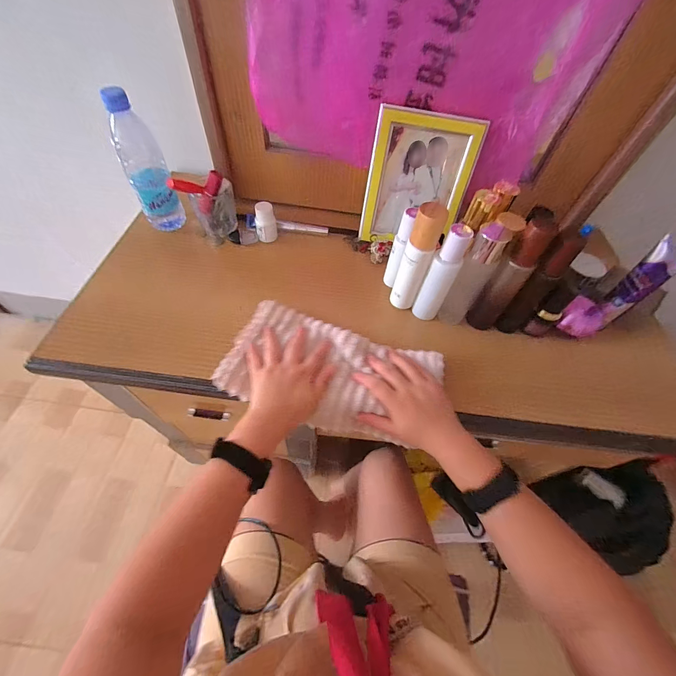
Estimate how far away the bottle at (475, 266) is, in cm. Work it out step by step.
Endpoints: (501, 223), (448, 323)
True size ≈ 17.1 cm
Size in pixels = √((501 − 448)² + (323 − 223)²) = 113 px
Focal length ≈ 320 px
Distance = focal length × true size / size in pixels = 320 × 17.1 / 113 = 48.4 cm
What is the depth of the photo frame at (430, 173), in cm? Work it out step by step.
Endpoints: (413, 108), (391, 239)
True size ≈ 22.9 cm
Size in pixels = √((413 − 391)² + (239 − 108)²) = 133 px
Distance = focal length × true size / size in pixels = 320 × 22.9 / 133 = 55.1 cm
